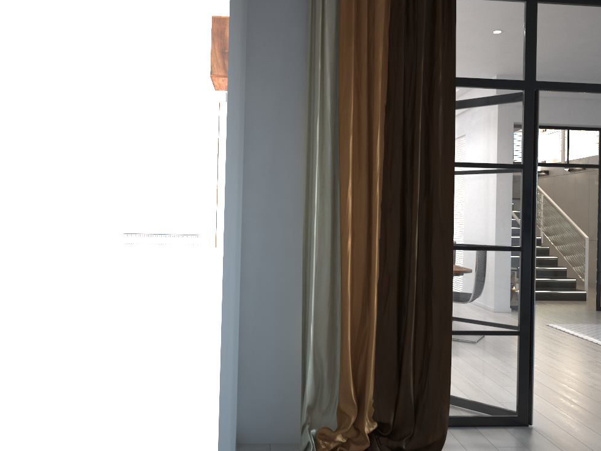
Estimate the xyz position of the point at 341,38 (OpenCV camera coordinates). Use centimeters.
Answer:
(22, -103, 297)

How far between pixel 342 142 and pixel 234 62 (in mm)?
1186

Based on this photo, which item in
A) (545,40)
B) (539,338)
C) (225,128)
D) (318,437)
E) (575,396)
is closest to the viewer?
(318,437)

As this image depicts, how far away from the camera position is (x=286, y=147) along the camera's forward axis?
9.94ft

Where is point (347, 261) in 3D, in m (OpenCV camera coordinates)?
(0.25, 0.20, 2.92)

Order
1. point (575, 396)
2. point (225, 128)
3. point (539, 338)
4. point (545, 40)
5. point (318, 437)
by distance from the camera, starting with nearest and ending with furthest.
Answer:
point (318, 437), point (545, 40), point (575, 396), point (225, 128), point (539, 338)

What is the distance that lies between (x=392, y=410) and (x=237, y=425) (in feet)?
2.82

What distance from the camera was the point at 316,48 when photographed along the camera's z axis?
9.70 feet

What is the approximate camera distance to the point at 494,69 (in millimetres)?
3338

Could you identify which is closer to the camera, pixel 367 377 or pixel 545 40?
pixel 367 377

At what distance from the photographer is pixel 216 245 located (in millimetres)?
5355

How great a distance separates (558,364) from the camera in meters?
4.88

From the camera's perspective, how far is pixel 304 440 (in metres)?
2.86

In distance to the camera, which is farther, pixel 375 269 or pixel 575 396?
pixel 575 396

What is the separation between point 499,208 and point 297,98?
1.43m

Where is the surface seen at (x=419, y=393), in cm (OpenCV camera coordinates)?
(64, 91, 294)

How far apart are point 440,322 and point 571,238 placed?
769 centimetres

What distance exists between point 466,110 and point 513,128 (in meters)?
0.32

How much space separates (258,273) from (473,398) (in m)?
1.56

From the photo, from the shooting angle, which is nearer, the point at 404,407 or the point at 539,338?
the point at 404,407

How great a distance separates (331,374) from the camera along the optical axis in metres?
3.01

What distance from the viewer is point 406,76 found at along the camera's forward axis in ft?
9.90

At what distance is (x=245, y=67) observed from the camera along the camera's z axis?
2941mm
